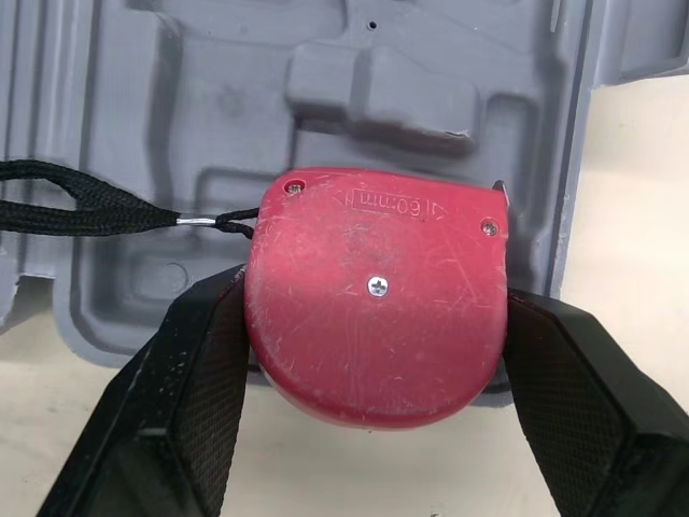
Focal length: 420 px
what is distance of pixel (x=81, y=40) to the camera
Its depth is about 9.8cm.
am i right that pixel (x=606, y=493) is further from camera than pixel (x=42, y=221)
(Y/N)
N
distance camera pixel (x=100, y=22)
Pixel (x=100, y=22) sits about 9.9cm away.
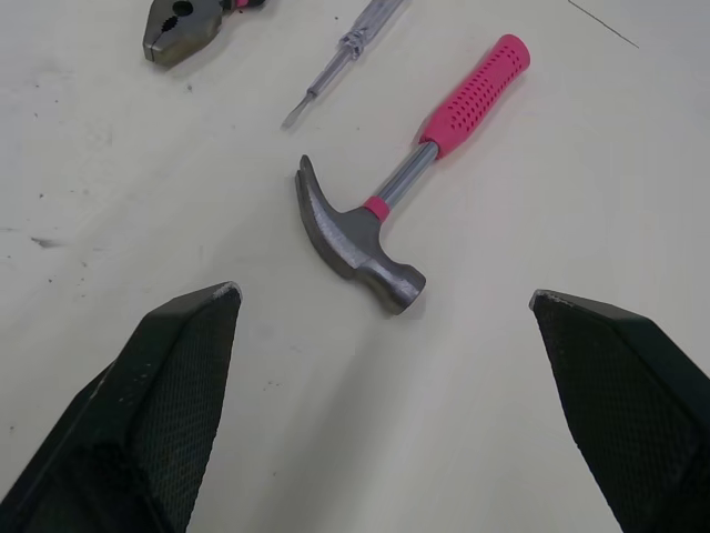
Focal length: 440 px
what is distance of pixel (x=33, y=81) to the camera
Its depth is about 17.0cm.
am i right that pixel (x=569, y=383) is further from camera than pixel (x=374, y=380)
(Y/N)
N
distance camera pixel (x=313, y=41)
Pixel (x=313, y=41) sits about 22.0cm away.
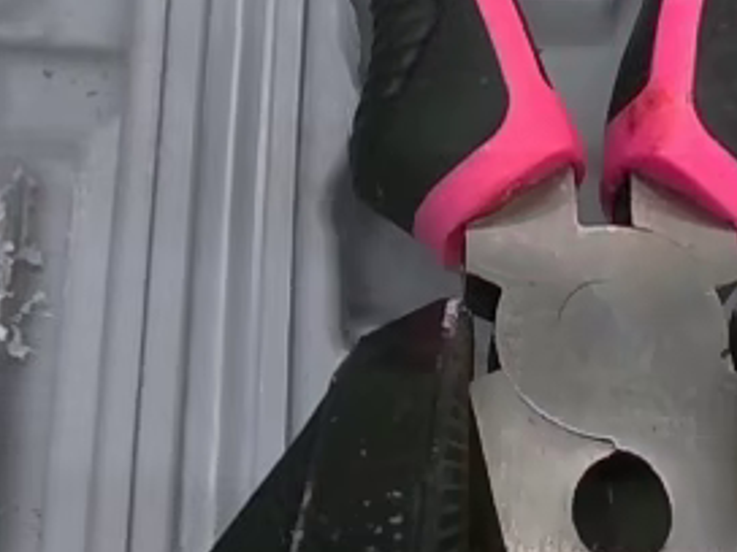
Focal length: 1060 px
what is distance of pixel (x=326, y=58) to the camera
Its depth is about 13.2cm.
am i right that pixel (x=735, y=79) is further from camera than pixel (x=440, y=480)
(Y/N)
Y
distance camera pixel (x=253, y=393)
Pixel (x=253, y=393) sits about 12.1cm away.
